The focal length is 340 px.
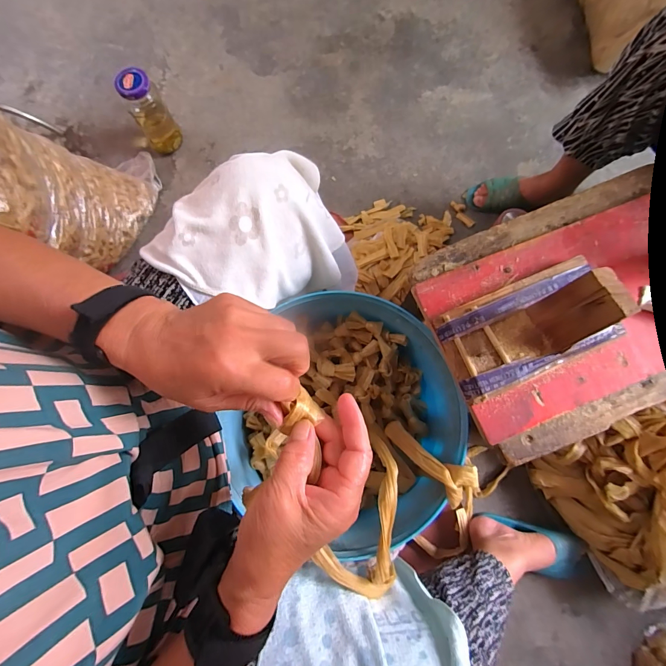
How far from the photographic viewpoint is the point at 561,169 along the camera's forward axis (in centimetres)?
70.6

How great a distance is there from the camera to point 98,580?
226 mm

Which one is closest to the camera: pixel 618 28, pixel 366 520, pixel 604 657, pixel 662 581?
pixel 366 520

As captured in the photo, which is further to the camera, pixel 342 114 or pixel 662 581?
pixel 342 114

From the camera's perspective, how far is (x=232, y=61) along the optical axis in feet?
3.159

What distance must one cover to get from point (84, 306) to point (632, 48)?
31.63 inches

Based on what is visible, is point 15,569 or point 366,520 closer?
point 15,569

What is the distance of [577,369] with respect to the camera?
1.080 ft

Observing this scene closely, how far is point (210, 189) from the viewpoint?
14.11 inches

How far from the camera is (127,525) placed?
9.88 inches

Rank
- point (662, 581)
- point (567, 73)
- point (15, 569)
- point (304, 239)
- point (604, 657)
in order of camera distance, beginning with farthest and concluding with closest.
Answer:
1. point (567, 73)
2. point (604, 657)
3. point (662, 581)
4. point (304, 239)
5. point (15, 569)

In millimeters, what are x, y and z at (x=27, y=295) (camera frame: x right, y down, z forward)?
(-222, -27, 248)

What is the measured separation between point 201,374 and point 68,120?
3.640 feet

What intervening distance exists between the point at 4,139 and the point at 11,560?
2.030 feet

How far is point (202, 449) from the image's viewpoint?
0.325 metres

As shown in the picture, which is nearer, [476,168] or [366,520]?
[366,520]

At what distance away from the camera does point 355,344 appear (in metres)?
0.494

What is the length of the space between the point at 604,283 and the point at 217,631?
14.10 inches

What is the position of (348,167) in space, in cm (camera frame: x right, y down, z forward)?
(4.1, -42.4, 87.4)

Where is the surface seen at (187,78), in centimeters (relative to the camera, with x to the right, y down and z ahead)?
(-40.2, -70.6, 94.5)

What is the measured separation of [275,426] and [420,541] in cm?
57.4

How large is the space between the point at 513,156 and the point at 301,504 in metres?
1.004

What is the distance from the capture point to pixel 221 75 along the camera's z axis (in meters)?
0.943
